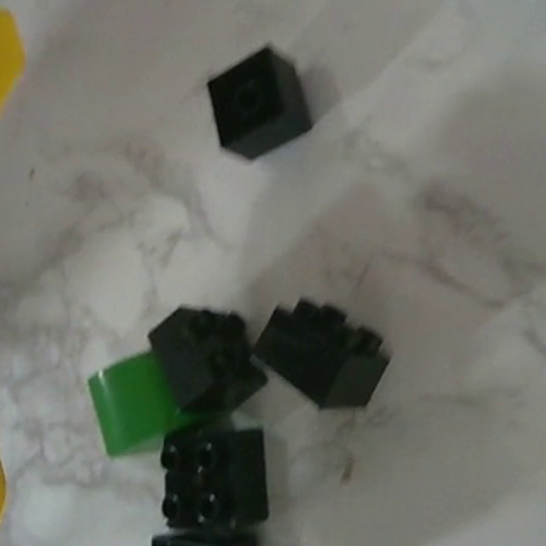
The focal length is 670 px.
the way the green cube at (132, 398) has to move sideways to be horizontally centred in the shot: right.
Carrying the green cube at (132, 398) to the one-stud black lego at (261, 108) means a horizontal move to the right in the frame.
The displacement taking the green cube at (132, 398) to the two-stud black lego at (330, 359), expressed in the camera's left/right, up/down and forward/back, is 7cm to the right, 2cm up and 4cm back.
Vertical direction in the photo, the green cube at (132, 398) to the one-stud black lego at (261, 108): up.
